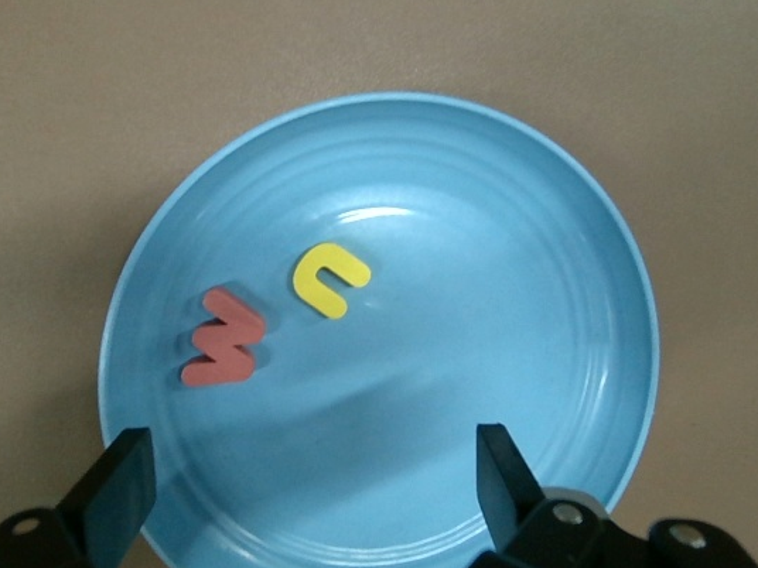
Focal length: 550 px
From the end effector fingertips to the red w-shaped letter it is 1.9 inches.
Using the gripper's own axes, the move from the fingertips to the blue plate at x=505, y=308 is 2.8 inches to the right, 1.0 inches up and 2.0 inches forward.
